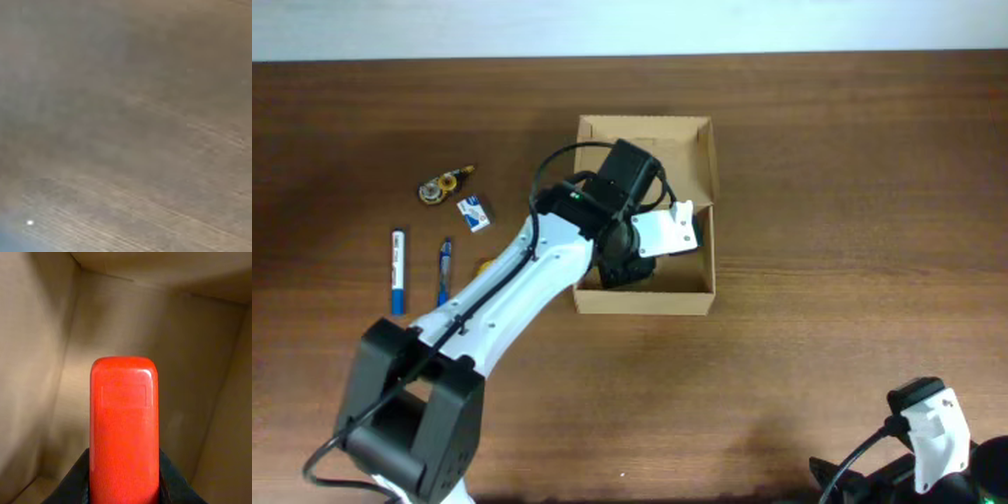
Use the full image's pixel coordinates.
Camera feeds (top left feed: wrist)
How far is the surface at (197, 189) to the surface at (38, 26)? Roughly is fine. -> Just about 20 cm.
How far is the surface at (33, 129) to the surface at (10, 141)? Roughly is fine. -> Just about 2 cm.
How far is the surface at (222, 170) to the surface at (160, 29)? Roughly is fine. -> Just about 13 cm.
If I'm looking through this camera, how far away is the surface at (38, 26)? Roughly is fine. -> Its depth is about 49 cm.
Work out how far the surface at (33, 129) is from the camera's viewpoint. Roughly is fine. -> 46 cm.
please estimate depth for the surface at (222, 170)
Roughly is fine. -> 38 cm from the camera.
